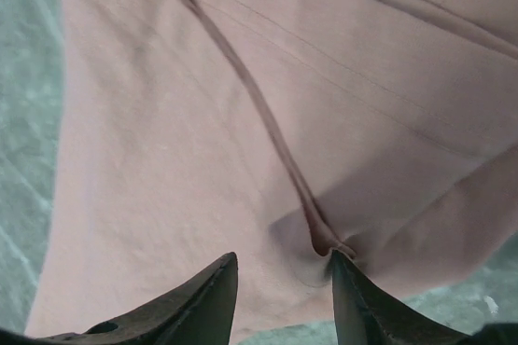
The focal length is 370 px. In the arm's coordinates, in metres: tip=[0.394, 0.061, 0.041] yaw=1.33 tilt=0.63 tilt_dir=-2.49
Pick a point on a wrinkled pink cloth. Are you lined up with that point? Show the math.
Wrinkled pink cloth: at (431, 113)
Where the gripper would land if lowered straight down: (300, 247)
Offset right in the image ≈ 0.044 m
Offset up in the image ≈ 0.060 m
Image right, in the arm's axes = (cos(yaw), sin(yaw)) = (cos(1.33), sin(1.33)) = (0.238, 0.971)
Image up, in the arm's axes = (-sin(yaw), cos(yaw)) = (-0.971, 0.238)
Move = offset right * image right + offset up * image up = 0.044 * (0.238, 0.971) + 0.060 * (-0.971, 0.238) = (-0.048, 0.057) m
Target = tip + move = (0.394, 0.061) + (-0.048, 0.057) = (0.346, 0.118) m
Length of the move = sqrt((-0.048)^2 + 0.057^2) = 0.075 m
Lined up (within 0.02 m)? 0.075 >= 0.02, so no
